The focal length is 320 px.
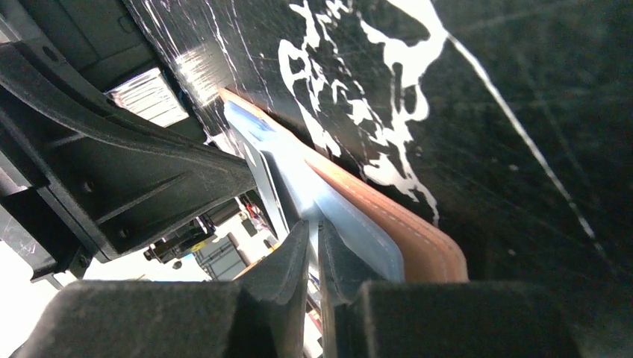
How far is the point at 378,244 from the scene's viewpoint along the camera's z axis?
0.085 meters

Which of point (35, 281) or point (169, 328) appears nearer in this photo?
point (169, 328)

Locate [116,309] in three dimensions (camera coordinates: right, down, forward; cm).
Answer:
(-2.0, 1.2, 3.1)

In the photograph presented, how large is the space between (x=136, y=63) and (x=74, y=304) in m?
0.443

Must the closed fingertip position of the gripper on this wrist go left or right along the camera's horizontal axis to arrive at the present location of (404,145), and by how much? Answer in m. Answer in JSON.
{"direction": "right", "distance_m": 0.019}

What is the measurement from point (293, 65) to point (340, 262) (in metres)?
0.055

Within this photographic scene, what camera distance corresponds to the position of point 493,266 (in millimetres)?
63

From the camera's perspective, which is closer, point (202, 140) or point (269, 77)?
point (269, 77)

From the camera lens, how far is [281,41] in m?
0.083

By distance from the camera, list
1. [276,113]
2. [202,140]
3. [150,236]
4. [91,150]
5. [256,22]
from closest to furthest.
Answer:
[256,22]
[276,113]
[91,150]
[150,236]
[202,140]

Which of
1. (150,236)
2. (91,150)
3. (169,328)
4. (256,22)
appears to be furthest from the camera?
(150,236)

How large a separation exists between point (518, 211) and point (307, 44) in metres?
0.054

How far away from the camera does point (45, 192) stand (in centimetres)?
13.6

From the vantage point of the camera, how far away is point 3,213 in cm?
12.6

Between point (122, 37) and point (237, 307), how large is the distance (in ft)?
1.502

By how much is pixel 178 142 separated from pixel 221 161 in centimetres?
2.4

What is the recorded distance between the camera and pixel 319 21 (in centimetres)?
6.4

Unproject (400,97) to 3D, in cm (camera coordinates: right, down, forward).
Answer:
(1.5, -1.5, 5.7)

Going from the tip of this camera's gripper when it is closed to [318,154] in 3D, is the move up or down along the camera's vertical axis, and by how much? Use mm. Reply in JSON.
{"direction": "up", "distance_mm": 28}

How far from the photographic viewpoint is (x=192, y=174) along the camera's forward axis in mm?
172

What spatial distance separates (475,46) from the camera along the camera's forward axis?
3.9 centimetres

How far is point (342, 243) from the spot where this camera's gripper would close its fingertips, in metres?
0.043

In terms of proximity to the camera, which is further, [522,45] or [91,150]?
[91,150]

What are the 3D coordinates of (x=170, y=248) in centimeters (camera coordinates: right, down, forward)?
(-18.6, 8.4, 40.9)

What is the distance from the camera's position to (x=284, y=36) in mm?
81

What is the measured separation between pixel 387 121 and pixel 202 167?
0.131 meters

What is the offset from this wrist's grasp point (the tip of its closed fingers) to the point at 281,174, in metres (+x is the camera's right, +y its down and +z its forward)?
(-0.013, -0.022, -0.014)
